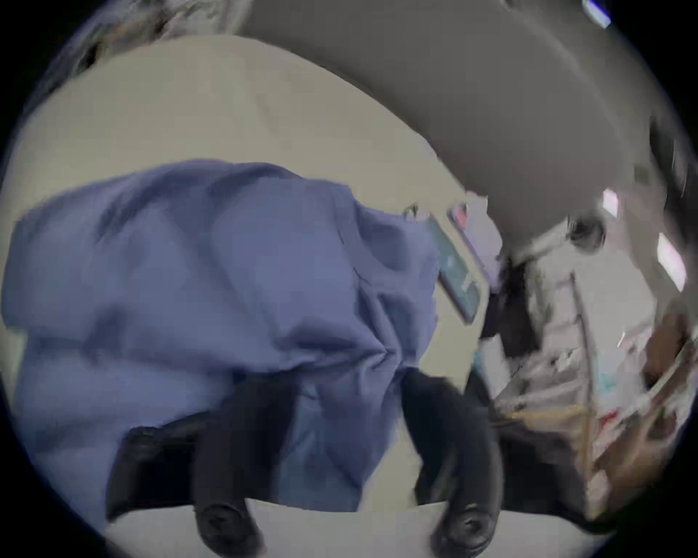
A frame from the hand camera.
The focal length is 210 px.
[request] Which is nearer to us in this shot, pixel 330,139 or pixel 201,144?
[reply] pixel 201,144
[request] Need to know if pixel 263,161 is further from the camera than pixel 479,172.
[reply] no
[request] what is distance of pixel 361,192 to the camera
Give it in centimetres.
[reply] 20.9
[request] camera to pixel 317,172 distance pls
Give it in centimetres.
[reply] 18.4
